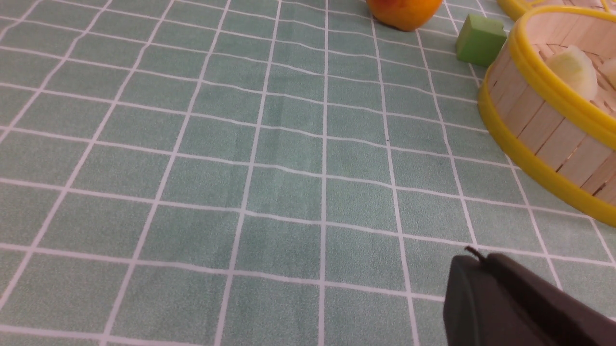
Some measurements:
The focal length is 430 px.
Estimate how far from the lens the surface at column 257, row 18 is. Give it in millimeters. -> 401
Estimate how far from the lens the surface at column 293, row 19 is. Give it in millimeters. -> 414
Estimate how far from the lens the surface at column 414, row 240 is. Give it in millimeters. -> 259
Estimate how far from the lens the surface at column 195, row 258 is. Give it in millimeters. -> 220
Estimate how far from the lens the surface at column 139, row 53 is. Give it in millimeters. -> 326
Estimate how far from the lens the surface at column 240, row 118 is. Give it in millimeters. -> 300
